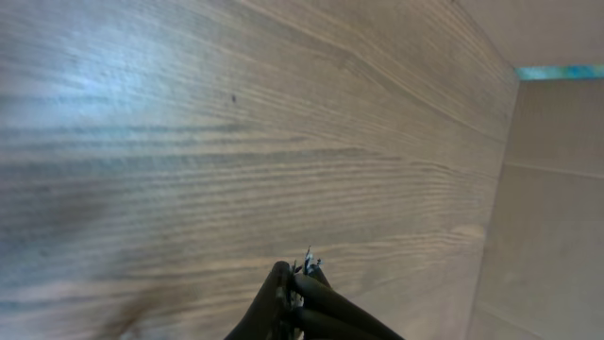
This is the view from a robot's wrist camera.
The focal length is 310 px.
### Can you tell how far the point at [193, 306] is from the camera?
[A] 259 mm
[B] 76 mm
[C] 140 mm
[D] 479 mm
A

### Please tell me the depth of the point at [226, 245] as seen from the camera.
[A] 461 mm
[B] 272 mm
B

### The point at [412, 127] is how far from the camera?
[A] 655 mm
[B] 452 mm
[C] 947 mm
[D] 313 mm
B

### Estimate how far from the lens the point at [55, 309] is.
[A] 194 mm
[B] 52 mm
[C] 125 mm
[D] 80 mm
A

